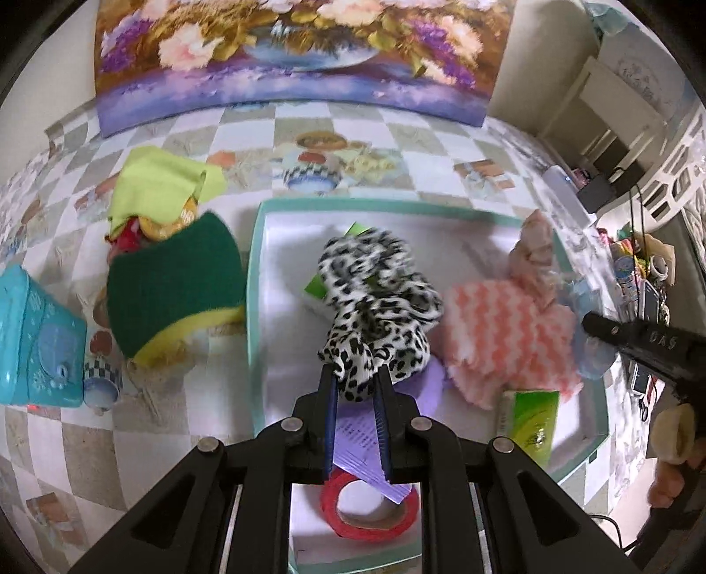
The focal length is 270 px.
Prompt: What's the depth to the point at x=449, y=314, in centimeters? Number only.
Response: 16.4

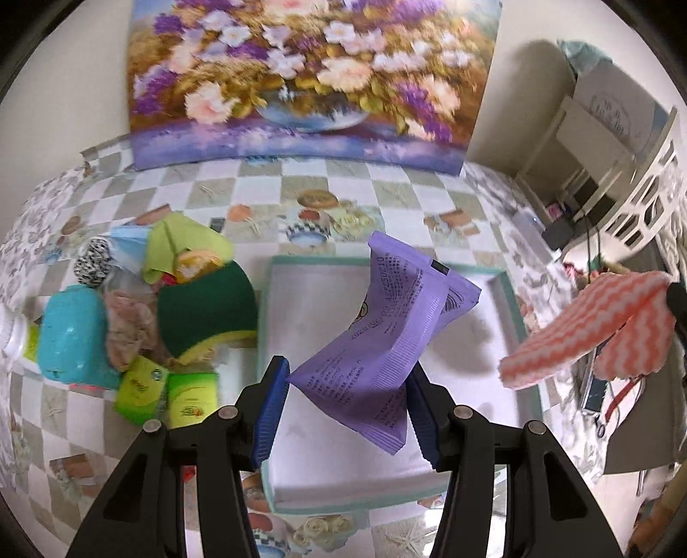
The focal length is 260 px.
Prompt: What's the depth to the point at x=396, y=268, in centimeters? Number only.
Response: 11.6

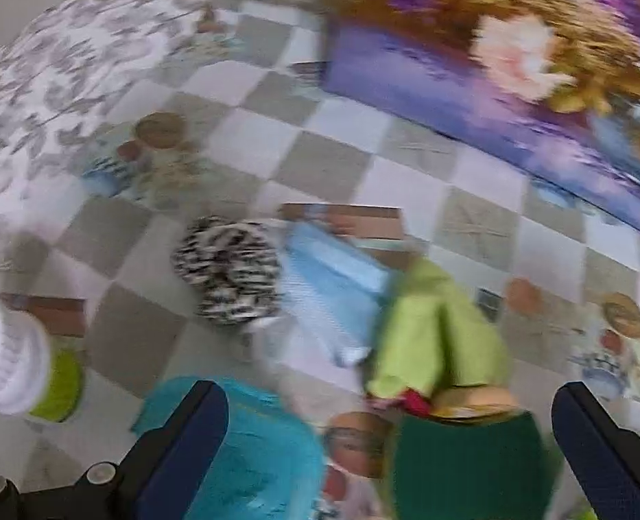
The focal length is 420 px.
Prompt: What's the depth to the point at x=71, y=94, in centimeters? Number only.
Response: 36.8

